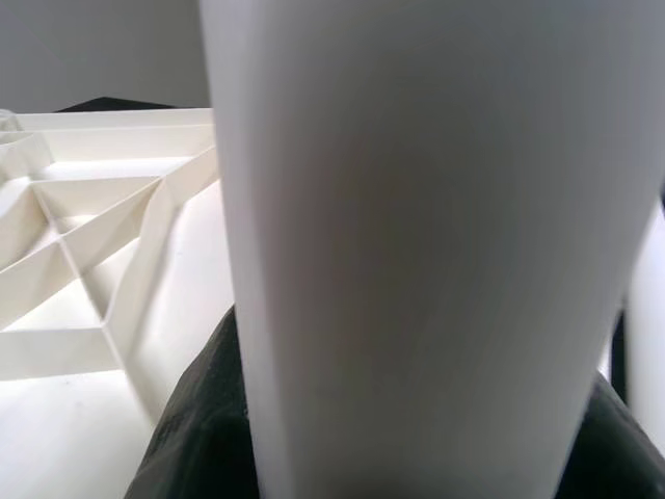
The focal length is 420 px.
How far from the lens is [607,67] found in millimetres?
48

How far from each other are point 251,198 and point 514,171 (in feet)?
0.11

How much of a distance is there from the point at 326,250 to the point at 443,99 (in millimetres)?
22

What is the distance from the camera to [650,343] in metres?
0.25

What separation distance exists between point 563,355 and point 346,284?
0.03 meters

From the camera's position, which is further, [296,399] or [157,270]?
[157,270]

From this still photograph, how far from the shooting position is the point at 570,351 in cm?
6.1

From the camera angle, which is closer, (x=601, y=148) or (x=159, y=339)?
(x=601, y=148)

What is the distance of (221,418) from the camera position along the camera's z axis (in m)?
0.06

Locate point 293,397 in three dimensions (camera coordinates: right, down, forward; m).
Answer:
(-0.006, 0.022, 0.060)

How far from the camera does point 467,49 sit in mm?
45

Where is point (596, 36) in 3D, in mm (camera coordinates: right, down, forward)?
(29, -23, 46)

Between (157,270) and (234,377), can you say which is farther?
(157,270)

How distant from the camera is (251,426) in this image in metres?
0.06

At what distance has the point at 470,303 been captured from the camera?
0.06 metres

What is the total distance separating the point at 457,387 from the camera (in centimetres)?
5.9

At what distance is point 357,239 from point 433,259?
10 millimetres

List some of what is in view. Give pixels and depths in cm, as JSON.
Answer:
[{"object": "leg", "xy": [416, 208], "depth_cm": 5.1}]
